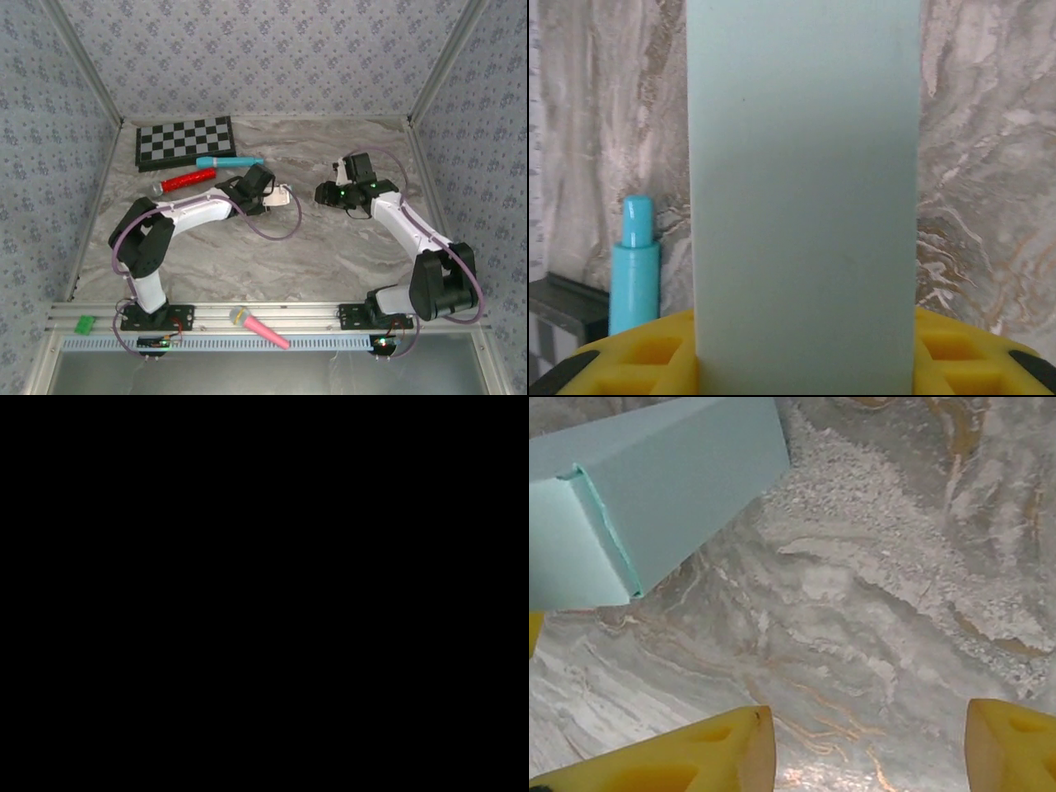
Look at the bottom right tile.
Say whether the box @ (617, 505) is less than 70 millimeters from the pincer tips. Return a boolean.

false

